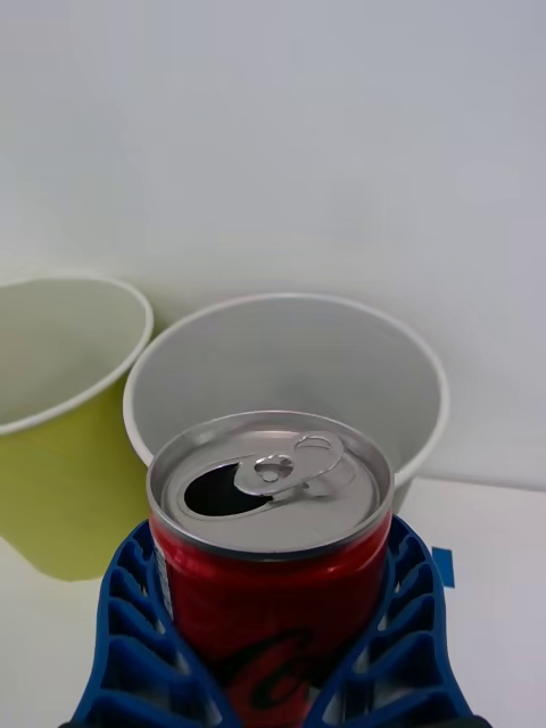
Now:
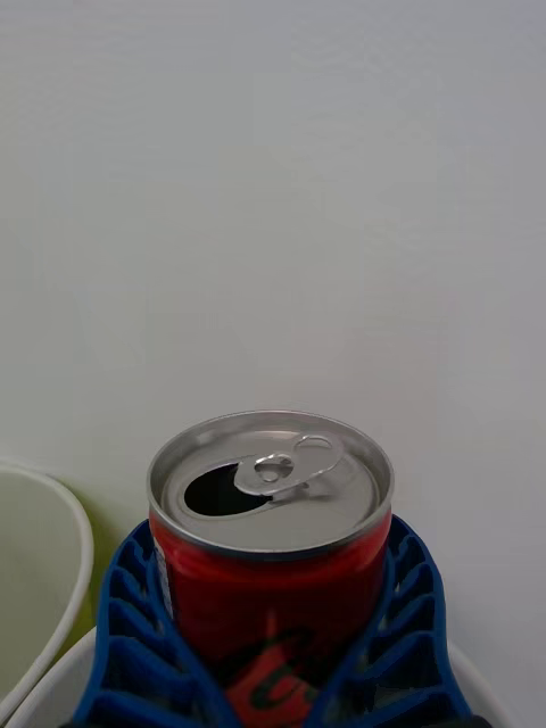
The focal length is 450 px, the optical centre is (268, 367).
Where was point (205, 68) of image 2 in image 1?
out of view
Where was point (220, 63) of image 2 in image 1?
out of view
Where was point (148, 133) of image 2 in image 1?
out of view
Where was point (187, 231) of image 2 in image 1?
[196, 62]
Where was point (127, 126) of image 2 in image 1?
out of view
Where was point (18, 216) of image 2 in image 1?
[69, 65]
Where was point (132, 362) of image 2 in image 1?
[163, 171]
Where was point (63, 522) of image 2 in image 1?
[122, 307]
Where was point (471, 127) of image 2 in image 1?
out of view
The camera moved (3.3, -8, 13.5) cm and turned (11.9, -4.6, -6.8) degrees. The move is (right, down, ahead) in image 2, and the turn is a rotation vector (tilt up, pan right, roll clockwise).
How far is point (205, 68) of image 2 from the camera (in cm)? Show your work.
In image 1: out of view, so can't triangulate
Depth ≈ 16.2 cm
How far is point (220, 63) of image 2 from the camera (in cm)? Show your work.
In image 1: out of view, so can't triangulate
Depth ≈ 16.0 cm
